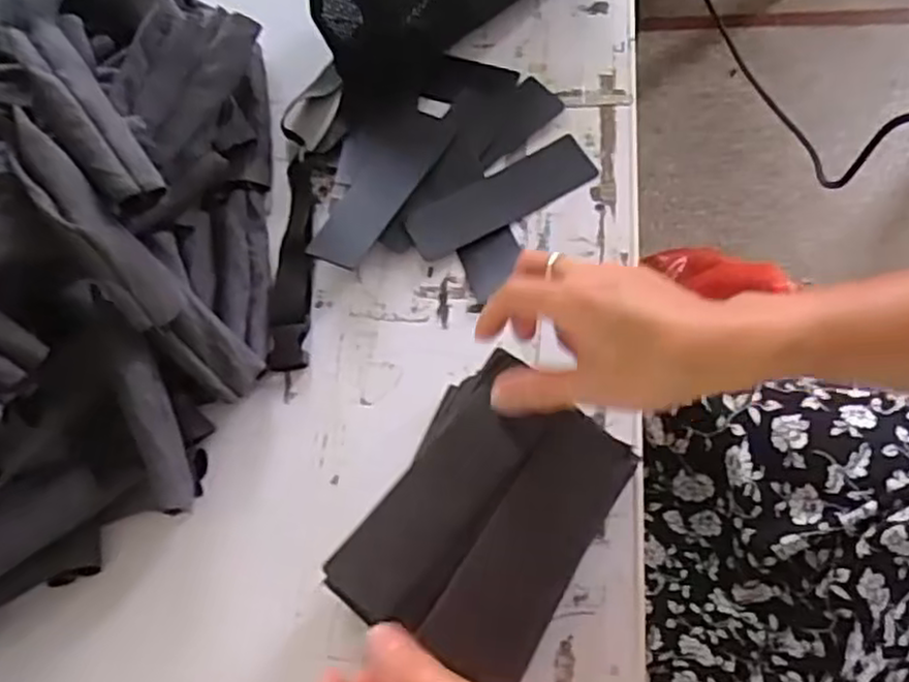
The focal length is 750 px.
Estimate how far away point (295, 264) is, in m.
0.563
